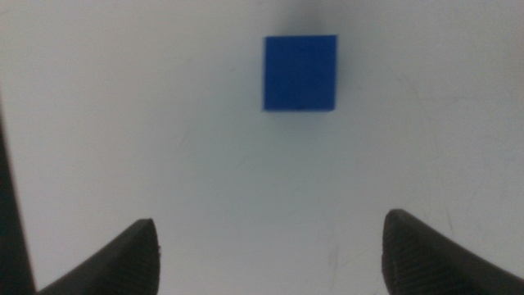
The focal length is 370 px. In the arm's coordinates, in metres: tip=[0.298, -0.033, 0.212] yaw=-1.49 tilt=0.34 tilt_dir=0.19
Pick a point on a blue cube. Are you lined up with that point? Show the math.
Blue cube: at (300, 56)
Where the gripper would land: (276, 178)
Offset right in the image ≈ 0.019 m
Offset up in the image ≈ 0.088 m
Image right, in the arm's axes = (cos(yaw), sin(yaw)) = (cos(-1.49), sin(-1.49)) = (0.081, -0.997)
Image up, in the arm's axes = (-sin(yaw), cos(yaw)) = (0.997, 0.081)
Move = offset right · image right + offset up · image up = 0.019 · (0.081, -0.997) + 0.088 · (0.997, 0.081) = (0.089, -0.012) m
Goal = tip + move = (0.298, -0.033) + (0.089, -0.012) = (0.387, -0.045) m
Distance to move = √(0.089² + (-0.012)²) = 0.090 m
Lined up (within 0.02 m)? 0.090 ≥ 0.02, so no
